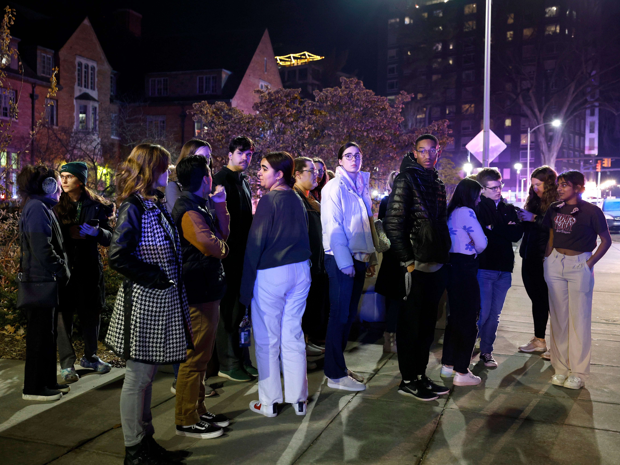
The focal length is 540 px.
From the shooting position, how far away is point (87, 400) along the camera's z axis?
14.9 feet

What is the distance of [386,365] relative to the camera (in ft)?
18.0

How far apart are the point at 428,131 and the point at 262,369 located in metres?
24.6

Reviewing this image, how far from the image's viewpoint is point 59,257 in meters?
4.59

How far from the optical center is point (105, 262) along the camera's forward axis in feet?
27.0

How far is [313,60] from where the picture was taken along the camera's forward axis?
2923 inches

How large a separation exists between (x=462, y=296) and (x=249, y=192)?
2251 millimetres

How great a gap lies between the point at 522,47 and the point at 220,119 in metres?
64.9

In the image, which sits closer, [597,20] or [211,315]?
[211,315]

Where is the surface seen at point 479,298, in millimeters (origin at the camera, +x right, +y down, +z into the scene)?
(1545, 606, 4910)

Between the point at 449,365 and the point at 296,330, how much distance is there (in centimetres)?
178

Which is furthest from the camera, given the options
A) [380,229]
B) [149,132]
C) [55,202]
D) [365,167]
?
[149,132]

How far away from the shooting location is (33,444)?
3722mm

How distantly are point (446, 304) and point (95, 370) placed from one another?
13.4 feet

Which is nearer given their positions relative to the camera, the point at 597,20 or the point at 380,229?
the point at 380,229

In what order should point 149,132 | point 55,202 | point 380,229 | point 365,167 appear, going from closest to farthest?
1. point 55,202
2. point 380,229
3. point 365,167
4. point 149,132

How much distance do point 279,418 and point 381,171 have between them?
22680mm

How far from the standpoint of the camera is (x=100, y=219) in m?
5.15

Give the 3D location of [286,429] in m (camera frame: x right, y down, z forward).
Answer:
(-0.17, 1.44, 3.96)

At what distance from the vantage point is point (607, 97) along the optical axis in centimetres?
4007

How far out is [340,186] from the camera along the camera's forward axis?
478 cm

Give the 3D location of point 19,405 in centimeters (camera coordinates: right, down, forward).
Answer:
(-235, 139, 441)

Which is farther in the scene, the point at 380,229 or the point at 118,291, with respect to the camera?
the point at 380,229
